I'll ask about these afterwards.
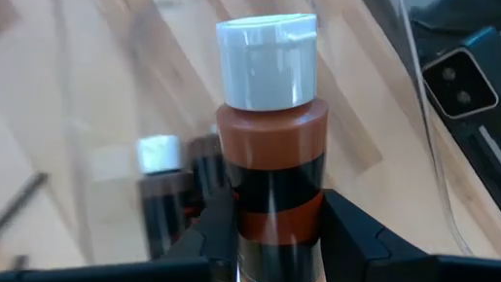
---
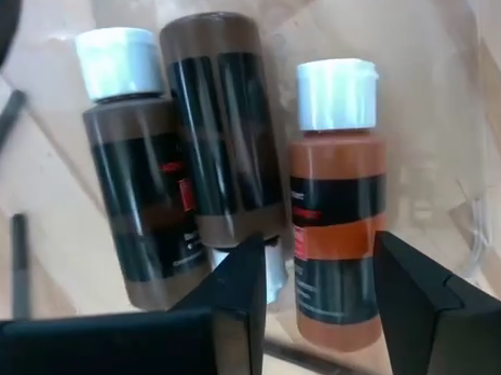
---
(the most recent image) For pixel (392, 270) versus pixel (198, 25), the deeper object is pixel (198, 25).
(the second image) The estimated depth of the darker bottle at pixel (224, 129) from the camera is 0.106 m.
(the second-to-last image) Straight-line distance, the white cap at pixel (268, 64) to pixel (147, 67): 0.177 m.
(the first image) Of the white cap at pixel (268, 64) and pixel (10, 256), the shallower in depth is the white cap at pixel (268, 64).
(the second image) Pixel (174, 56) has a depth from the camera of 0.107 m.
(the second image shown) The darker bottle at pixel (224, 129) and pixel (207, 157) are 0.010 m apart.
